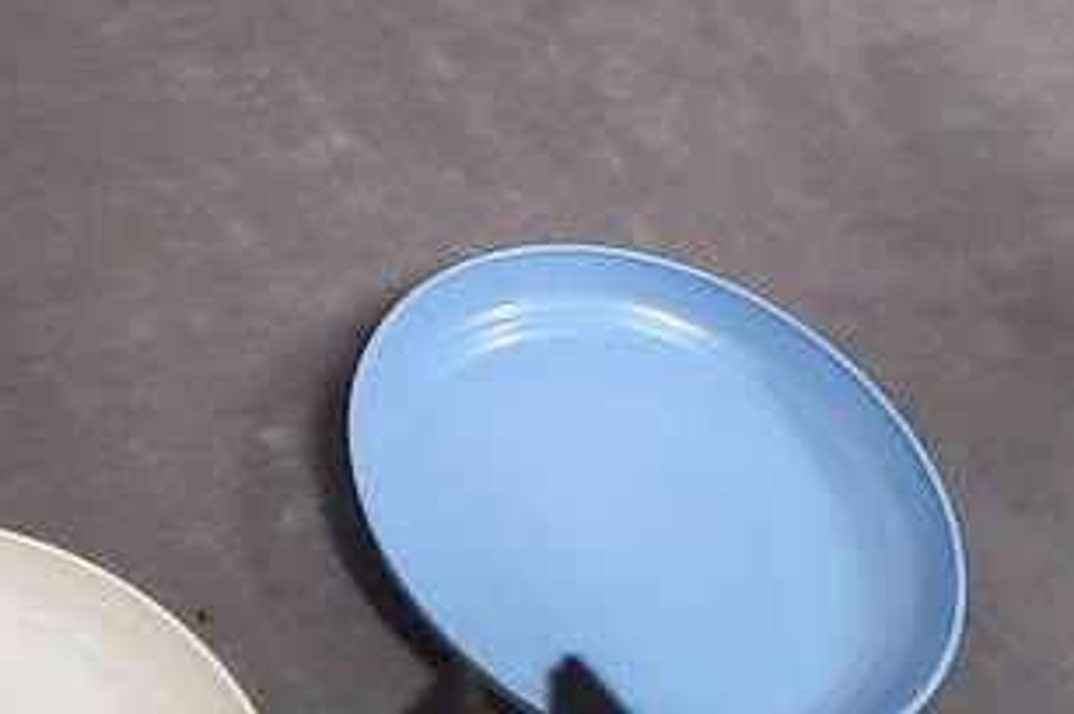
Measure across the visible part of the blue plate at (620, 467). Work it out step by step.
True span ≈ 19.8 cm
Edge pixels: (351, 397), (965, 612)
Span in pixels = √((965 - 351)² + (612 - 397)²) = 651 px
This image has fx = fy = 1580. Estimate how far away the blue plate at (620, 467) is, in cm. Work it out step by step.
Depth = focal length · true span / span in pixels = 1580 · 19.8 / 651 = 48.1 cm
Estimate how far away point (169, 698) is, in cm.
40.8
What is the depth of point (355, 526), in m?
0.468
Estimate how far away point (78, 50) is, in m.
0.582
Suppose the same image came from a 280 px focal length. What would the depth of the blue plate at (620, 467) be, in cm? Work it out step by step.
Depth = focal length · true span / span in pixels = 280 · 19.8 / 651 = 8.5 cm
